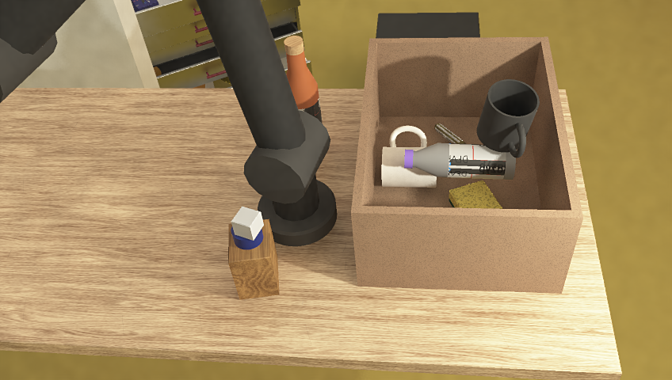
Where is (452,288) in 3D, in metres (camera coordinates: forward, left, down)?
(1.024, -0.173, 0.147)

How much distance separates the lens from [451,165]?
3.491ft

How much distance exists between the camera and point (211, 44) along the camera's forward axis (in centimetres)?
265.2

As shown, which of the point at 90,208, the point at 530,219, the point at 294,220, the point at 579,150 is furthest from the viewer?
the point at 579,150

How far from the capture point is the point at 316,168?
1.03 meters

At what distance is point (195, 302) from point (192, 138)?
37.8cm

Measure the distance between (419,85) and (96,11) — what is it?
849mm

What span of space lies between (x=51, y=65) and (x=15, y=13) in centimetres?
105.0

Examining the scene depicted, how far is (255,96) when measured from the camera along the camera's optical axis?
920 mm

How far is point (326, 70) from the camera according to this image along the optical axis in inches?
113.86

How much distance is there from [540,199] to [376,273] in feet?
1.03

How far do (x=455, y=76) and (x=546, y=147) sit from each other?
22.5cm

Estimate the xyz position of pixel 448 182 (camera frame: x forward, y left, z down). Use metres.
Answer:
(1.171, -0.192, -0.013)

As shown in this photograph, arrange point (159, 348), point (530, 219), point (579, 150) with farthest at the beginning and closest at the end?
1. point (579, 150)
2. point (159, 348)
3. point (530, 219)

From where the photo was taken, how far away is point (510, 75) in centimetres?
120.2

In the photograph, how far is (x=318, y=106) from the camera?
1182mm

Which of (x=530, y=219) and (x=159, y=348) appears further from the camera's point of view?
(x=159, y=348)

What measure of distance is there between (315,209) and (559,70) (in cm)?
198.4

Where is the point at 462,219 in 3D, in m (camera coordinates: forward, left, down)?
(0.907, -0.167, 0.039)

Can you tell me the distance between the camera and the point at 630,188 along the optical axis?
2319 mm

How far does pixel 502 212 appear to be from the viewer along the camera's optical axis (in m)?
0.90

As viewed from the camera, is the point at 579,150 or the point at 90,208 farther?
the point at 579,150

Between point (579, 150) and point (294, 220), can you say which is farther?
point (579, 150)
